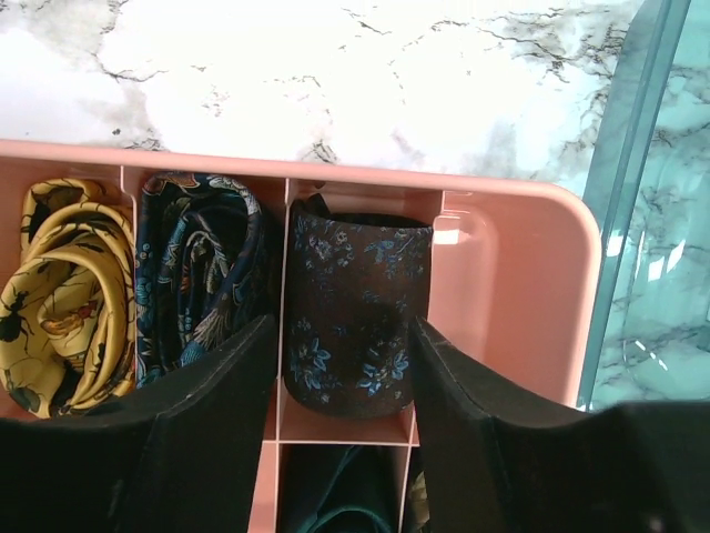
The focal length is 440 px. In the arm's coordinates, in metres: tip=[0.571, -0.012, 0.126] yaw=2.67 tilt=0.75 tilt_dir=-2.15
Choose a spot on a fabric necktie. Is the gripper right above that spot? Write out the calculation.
Fabric necktie: pixel (338, 489)
Going straight down, the gripper lands at: (339, 325)
Error right in the image: about 0.000 m
Error up in the image: about -0.082 m
Image right, in the arm's axes = (cos(yaw), sin(yaw)) = (cos(2.67), sin(2.67)) = (-0.891, 0.454)
Image up, in the arm's axes = (-sin(yaw), cos(yaw)) = (-0.454, -0.891)
Move = error right * image right + error up * image up = 0.000 * (-0.891, 0.454) + (-0.082) * (-0.454, -0.891) = (0.037, 0.073) m
Goal = tip + move = (0.571, -0.012) + (0.037, 0.073) = (0.608, 0.061) m
Distance to move = sqrt(0.037^2 + 0.073^2) = 0.082 m
Lined up (within 0.02 m)? 0.082 >= 0.02, so no
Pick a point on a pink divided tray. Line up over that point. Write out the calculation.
Pink divided tray: pixel (516, 243)
Going straight down, the gripper lands at: (339, 325)
Error right in the image: about 0.099 m
Error up in the image: about 0.022 m
Image right, in the arm's axes = (cos(yaw), sin(yaw)) = (cos(2.67), sin(2.67)) = (-0.891, 0.454)
Image up, in the arm's axes = (-sin(yaw), cos(yaw)) = (-0.454, -0.891)
Move = error right * image right + error up * image up = 0.099 * (-0.891, 0.454) + 0.022 * (-0.454, -0.891) = (-0.098, 0.025) m
Goal = tip + move = (0.571, -0.012) + (-0.098, 0.025) = (0.473, 0.013) m
Distance to move = sqrt((-0.098)^2 + 0.025^2) = 0.101 m
Lined up already (within 0.02 m)? 0.101 >= 0.02, so no
